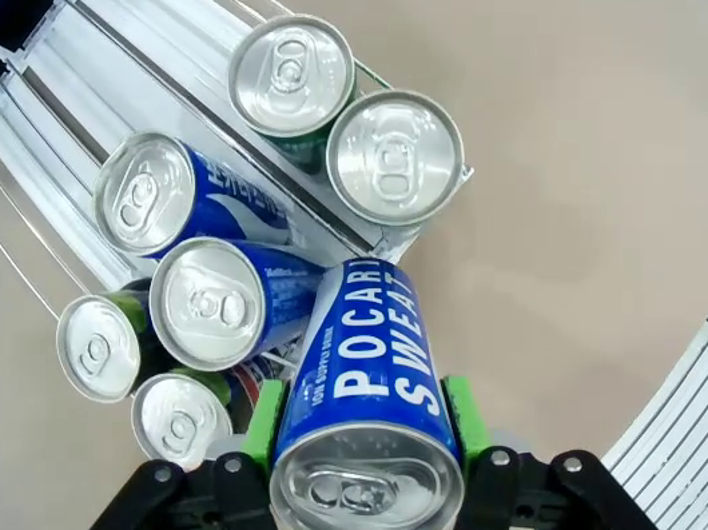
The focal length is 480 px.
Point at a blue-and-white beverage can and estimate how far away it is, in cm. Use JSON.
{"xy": [227, 301], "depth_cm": 18.0}
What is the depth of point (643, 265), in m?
0.313
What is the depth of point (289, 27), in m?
0.183
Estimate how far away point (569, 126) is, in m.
0.314
